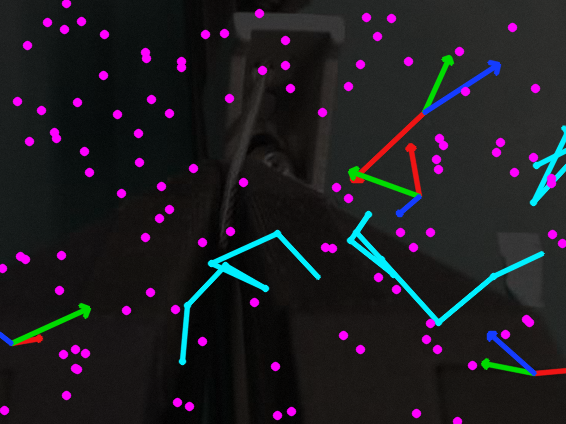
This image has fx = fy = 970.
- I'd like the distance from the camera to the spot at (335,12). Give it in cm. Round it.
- The spot at (335,12) sits about 24 cm away.
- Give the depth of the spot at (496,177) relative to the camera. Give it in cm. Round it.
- Estimated at 23 cm.
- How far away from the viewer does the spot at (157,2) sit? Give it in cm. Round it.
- The spot at (157,2) sits about 22 cm away.
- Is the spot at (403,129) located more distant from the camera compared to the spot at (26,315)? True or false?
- True
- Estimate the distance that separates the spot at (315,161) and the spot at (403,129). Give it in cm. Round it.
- Around 7 cm.
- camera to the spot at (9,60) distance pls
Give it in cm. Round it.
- Around 21 cm.
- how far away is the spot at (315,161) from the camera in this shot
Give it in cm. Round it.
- Looks like 17 cm.
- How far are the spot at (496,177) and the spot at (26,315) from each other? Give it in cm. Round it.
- About 15 cm, straight-line.
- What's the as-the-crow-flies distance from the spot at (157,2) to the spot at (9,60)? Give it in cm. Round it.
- Roughly 4 cm.
